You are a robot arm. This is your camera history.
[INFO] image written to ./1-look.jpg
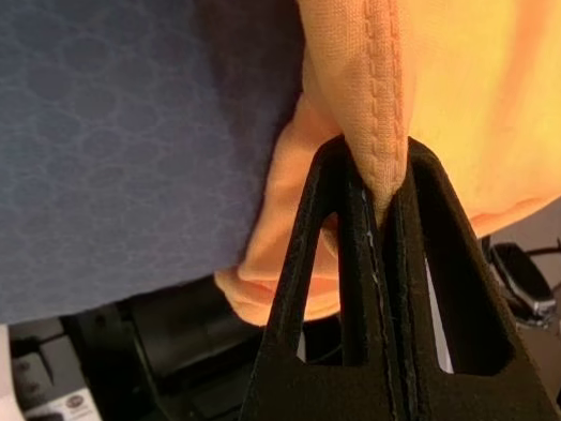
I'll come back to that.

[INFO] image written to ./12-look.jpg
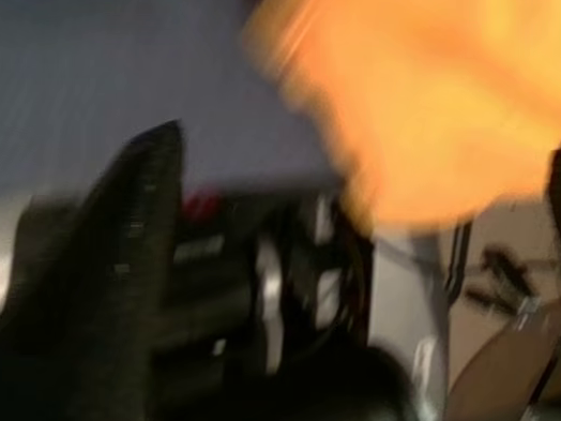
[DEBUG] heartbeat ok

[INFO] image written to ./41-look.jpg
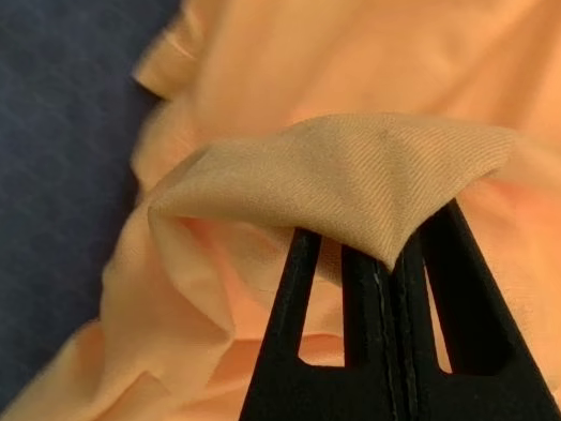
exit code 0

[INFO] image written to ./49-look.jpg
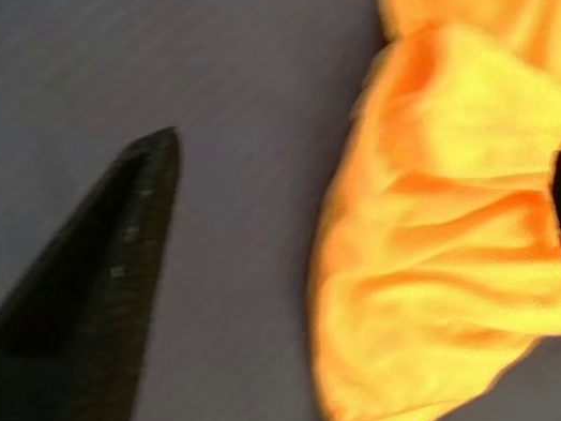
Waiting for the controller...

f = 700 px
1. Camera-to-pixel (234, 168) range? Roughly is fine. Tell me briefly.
265 millimeters or so.
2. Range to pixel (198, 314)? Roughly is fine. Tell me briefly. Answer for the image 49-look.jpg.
Approximately 263 millimeters.
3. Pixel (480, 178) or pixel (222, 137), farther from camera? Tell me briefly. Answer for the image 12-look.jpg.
Pixel (480, 178) is deeper.
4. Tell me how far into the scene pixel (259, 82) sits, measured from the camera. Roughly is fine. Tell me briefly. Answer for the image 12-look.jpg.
About 159 millimeters from the camera.
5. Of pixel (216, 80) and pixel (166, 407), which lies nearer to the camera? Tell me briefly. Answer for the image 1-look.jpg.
Closer: pixel (216, 80)
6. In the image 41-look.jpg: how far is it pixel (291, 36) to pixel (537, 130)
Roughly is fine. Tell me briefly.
It comes to 79 millimeters.
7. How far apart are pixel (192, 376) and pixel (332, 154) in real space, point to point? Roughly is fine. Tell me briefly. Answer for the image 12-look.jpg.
528 millimeters
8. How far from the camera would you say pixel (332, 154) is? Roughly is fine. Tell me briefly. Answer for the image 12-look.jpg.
I'd say 191 millimeters.
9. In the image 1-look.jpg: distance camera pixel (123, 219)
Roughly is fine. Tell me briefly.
Maybe 138 millimeters.
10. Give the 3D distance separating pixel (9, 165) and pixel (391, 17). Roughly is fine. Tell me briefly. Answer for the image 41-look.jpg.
The distance is about 99 millimeters.
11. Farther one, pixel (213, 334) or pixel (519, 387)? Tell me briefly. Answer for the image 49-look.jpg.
My answer is pixel (519, 387).
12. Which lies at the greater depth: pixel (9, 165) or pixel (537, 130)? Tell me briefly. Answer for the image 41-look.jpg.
Pixel (537, 130) lies farther out.
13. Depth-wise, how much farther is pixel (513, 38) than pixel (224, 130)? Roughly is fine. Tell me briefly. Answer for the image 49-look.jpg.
Estimated 60 millimeters.
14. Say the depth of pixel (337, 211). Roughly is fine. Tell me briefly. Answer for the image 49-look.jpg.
Around 274 millimeters.
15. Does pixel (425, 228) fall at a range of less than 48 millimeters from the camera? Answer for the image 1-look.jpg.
no
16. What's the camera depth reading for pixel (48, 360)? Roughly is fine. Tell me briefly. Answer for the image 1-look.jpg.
572 millimeters from the camera.
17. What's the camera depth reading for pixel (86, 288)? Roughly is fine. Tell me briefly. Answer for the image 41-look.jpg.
The depth is 164 millimeters.
